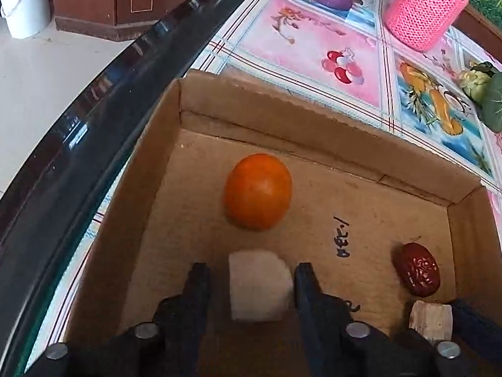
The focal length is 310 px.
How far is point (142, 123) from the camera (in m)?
0.165
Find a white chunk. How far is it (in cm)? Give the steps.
Location: (260, 279)
Endpoints: (260, 249), (262, 321)
Span in the image = √((262 - 260)² + (321 - 249)²) = 72 px
Physical span ≈ 2.8 cm
Depth = focal length · physical span / span in the image = 310 · 2.8 / 72 = 12.1 cm
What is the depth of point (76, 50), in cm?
117.7
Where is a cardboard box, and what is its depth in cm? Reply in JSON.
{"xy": [393, 194], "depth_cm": 18.2}
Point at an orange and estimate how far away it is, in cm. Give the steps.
Location: (258, 191)
Endpoints: (251, 229), (264, 154)
Span in the image = √((264 - 251)² + (229 - 154)²) = 76 px
Physical span ≈ 3.4 cm
Depth = focal length · physical span / span in the image = 310 · 3.4 / 76 = 13.9 cm
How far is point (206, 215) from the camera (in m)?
0.146
